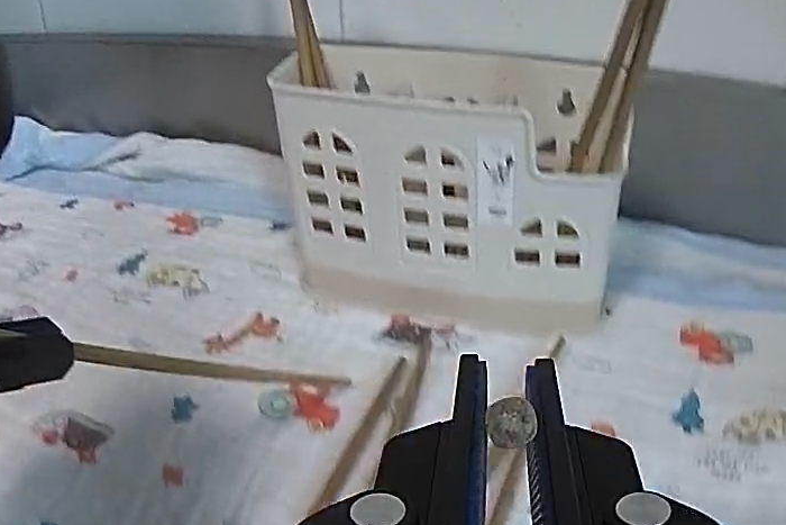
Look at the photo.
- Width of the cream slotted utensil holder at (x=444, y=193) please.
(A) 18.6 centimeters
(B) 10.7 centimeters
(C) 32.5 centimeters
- A
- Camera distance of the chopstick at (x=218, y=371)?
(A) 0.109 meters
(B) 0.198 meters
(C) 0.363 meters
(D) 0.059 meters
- C
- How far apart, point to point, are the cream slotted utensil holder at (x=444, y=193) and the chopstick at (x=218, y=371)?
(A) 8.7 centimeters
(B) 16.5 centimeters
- B
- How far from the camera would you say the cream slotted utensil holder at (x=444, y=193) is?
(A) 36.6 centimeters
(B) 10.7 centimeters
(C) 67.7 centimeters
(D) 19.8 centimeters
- A
